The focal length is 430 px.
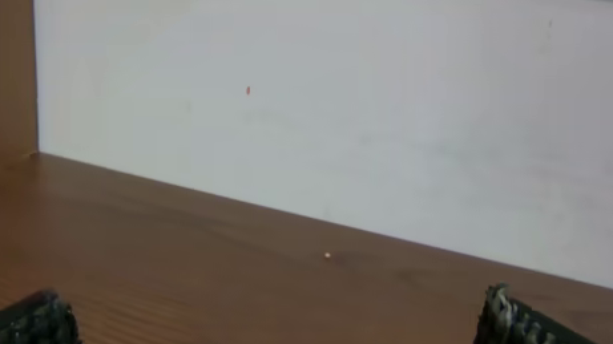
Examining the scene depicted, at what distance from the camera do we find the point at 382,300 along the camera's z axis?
483mm

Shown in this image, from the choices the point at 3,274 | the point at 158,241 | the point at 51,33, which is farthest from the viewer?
the point at 51,33

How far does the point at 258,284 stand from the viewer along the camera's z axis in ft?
1.535

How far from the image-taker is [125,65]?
62.8cm

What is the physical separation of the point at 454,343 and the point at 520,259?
23.9 centimetres

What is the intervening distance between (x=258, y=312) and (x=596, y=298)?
44.9cm

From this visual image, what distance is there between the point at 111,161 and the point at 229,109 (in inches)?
8.83

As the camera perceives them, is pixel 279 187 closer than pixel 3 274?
No

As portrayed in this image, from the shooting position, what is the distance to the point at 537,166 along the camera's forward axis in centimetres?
57.8

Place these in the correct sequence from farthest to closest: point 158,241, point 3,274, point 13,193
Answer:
1. point 13,193
2. point 158,241
3. point 3,274

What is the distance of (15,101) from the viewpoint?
2.045ft

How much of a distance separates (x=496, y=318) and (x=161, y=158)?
2.068 feet

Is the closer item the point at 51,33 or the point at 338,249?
the point at 338,249

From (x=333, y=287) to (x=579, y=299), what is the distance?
32.6cm

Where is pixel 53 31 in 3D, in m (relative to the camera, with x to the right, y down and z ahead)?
(-0.386, -0.215, 0.630)

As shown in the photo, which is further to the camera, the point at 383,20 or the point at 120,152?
the point at 120,152

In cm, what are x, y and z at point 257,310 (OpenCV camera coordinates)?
(-5.0, 13.7, 42.7)

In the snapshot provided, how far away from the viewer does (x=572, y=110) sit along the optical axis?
0.552m

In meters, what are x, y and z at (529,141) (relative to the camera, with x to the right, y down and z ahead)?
(0.285, -0.039, 0.570)

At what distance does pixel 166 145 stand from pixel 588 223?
600mm

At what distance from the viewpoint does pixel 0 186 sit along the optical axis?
0.558 meters

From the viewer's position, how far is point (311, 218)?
25.49 inches

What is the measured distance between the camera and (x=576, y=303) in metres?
0.557
